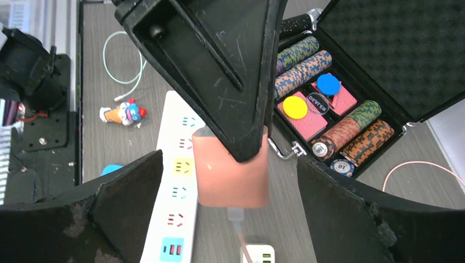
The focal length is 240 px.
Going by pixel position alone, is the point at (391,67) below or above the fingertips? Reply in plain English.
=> The point at (391,67) appears above the fingertips in the picture.
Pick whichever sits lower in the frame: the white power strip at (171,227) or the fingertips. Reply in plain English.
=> The white power strip at (171,227) is lower in the frame.
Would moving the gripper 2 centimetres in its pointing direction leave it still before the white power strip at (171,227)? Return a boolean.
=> true
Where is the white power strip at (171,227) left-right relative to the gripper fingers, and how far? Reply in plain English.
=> My estimate is 9.2 centimetres left.
